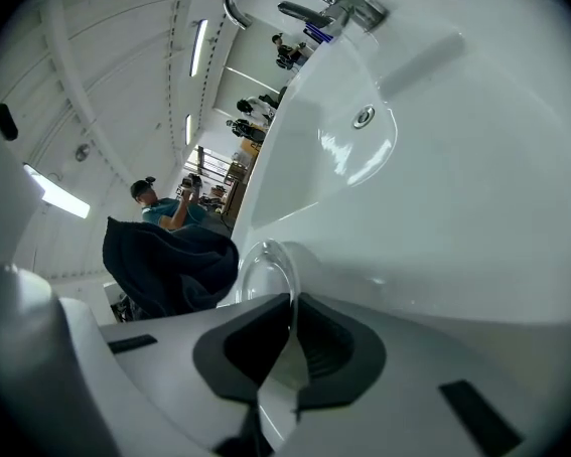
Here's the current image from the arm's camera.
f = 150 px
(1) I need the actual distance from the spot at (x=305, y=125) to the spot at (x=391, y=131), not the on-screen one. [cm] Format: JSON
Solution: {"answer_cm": 36}
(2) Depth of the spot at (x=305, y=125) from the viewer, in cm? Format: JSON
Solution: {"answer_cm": 49}
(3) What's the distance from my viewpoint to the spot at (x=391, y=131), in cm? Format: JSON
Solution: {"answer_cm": 22}
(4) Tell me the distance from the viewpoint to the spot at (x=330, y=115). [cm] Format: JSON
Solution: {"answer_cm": 43}
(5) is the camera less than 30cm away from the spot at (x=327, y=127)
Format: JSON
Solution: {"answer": false}
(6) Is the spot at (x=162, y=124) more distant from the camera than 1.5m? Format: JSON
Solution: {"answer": true}
